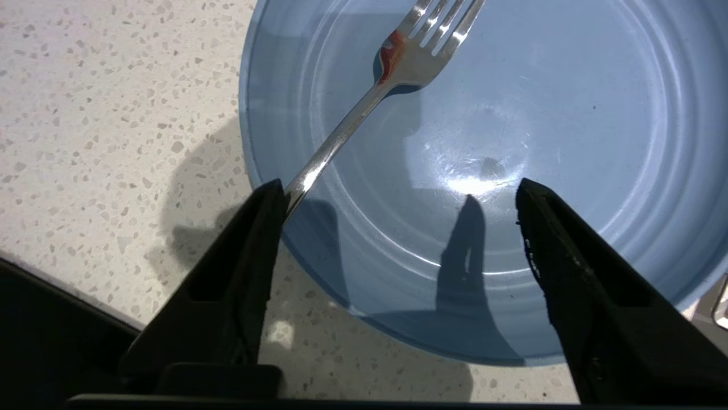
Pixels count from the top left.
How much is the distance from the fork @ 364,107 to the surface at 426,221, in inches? 2.1 inches
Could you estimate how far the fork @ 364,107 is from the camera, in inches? 5.9 inches
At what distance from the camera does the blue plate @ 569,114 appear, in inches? 6.1 inches
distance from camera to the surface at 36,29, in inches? 6.3 inches
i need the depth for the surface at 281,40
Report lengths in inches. 5.7 inches
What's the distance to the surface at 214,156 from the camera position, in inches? 6.3 inches
